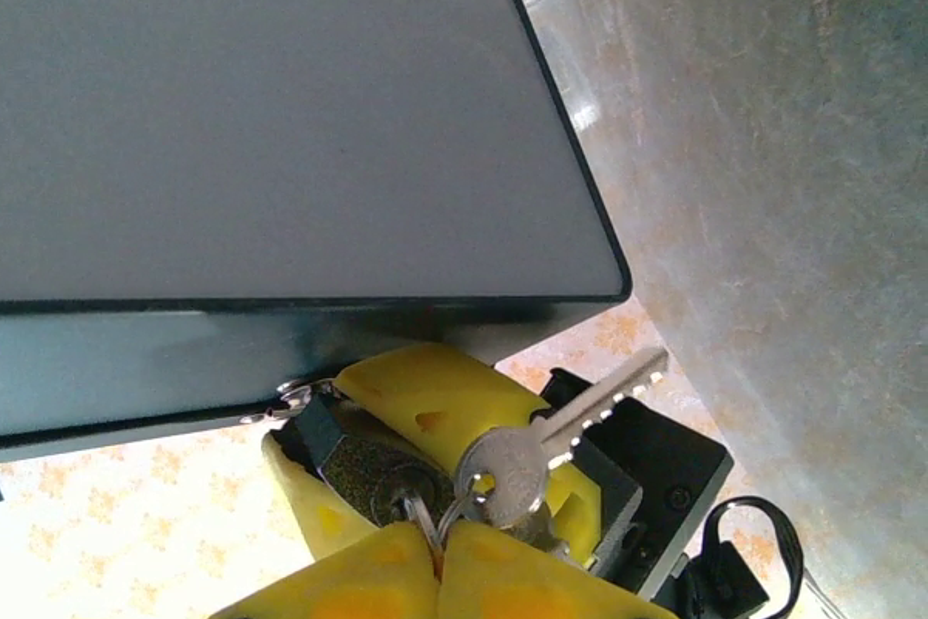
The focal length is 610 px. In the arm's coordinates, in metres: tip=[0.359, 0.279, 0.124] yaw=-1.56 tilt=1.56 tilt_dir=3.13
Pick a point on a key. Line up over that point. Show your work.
Key: at (518, 457)
Spot straight below the gripper: right of the picture
Gap right in the picture ≈ 0.006 m (as if seen from straight overhead; perspective puts the point's pixel left of the landing spot)
Gap up in the picture ≈ -0.021 m
Picture right, in the arm's axes = (cos(yaw), sin(yaw)) = (cos(-1.56), sin(-1.56)) = (0.011, -1.000)
Picture up, in the arm's axes = (-sin(yaw), cos(yaw)) = (1.000, 0.011)
Move = gap right · picture right + gap up · picture up = 0.006 · (0.011, -1.000) + (-0.021) · (1.000, 0.011) = (-0.021, -0.006) m
Target = tip + move = (0.359, 0.279) + (-0.021, -0.006) = (0.338, 0.273) m
Distance to move = √((-0.021)² + (-0.006)²) = 0.022 m
Already lined up (within 0.02 m)? 0.022 ≥ 0.02, so no
